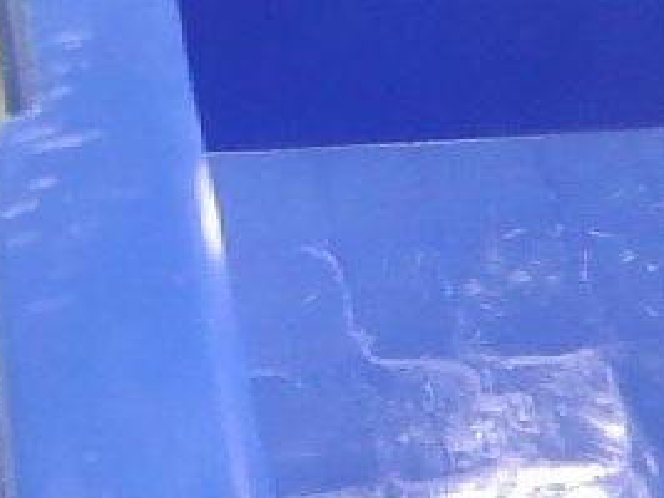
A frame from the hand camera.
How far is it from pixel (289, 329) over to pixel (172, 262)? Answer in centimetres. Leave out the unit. 20.6
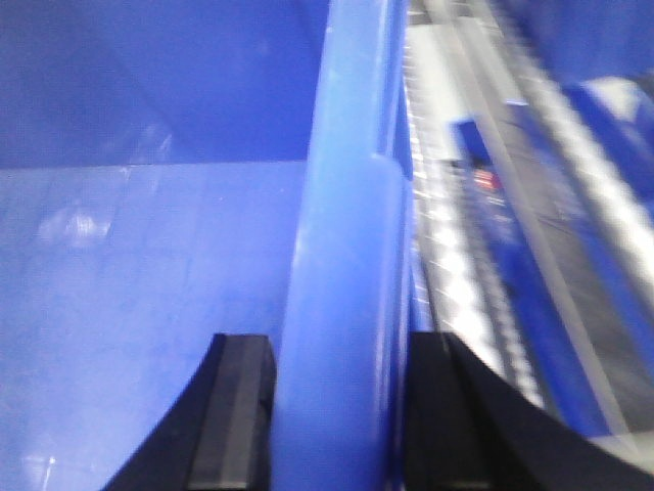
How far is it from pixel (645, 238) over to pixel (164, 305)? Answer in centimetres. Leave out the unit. 40.0
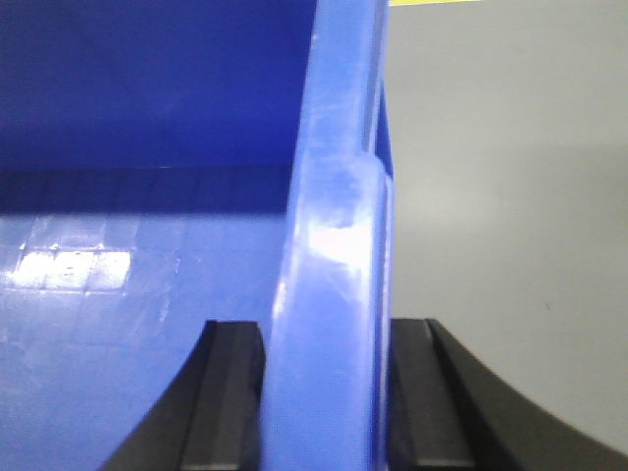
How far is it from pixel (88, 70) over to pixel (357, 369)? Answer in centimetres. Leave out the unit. 21.9
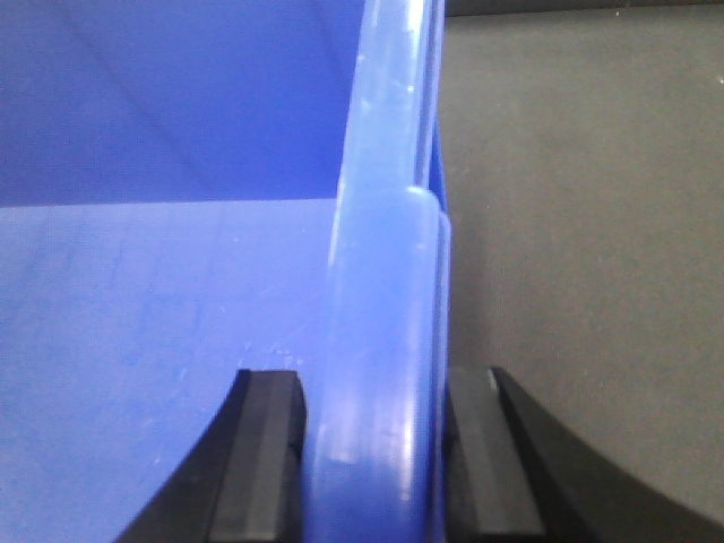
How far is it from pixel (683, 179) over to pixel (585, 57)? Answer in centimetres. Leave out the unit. 24.8
